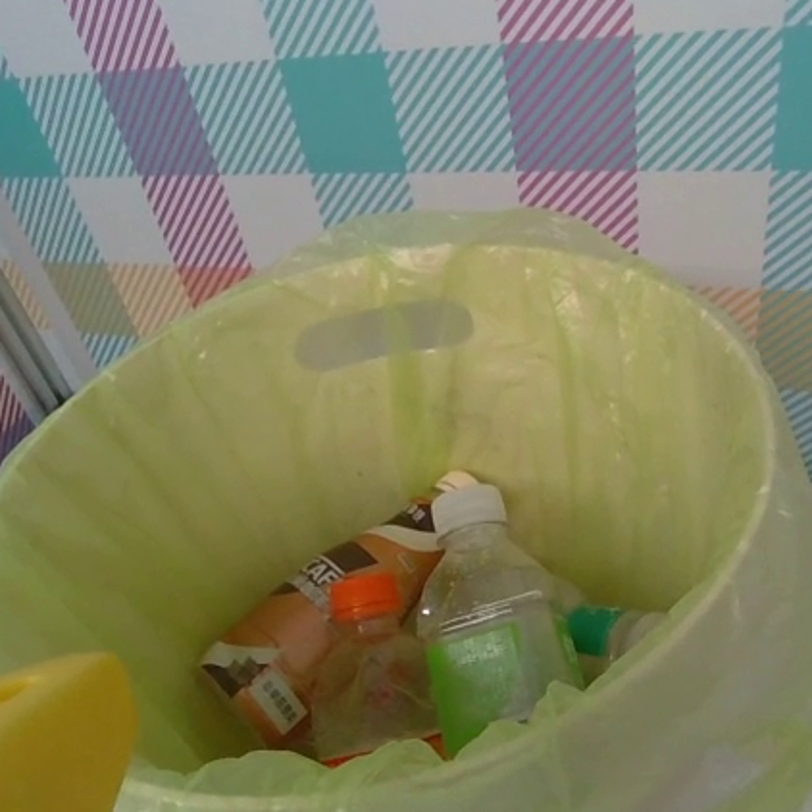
**Question:** Do you know how far the fingertips are from the orange capped bottle seen at (358, 659) (cm)?
**Answer:** 26 cm

**Question:** Would the gripper have to move left or right to meet the brown labelled bottle seen at (301, 639)?
**Answer:** left

**Question:** How far does the green labelled bottle seen at (485, 639) lie from the point of view of this shot (cm)?
**Answer:** 29 cm

**Question:** Teleop check — nudging the hand 50 cm forward, would it still be short of the brown labelled bottle seen at (301, 639)?
**Answer:** no

